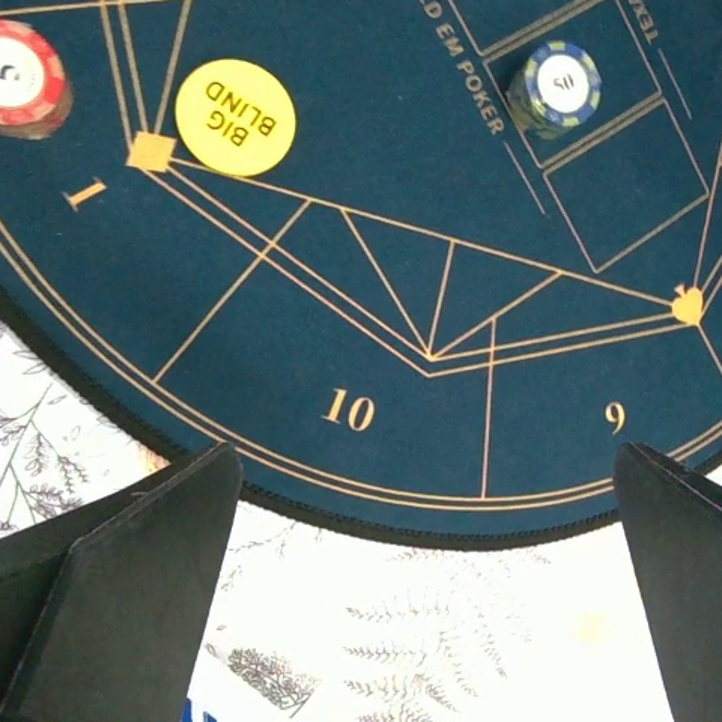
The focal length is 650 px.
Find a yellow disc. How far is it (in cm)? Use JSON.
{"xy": [235, 106], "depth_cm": 28.6}
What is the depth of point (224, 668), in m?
0.302
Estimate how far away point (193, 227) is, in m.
0.288
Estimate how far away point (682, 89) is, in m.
0.361
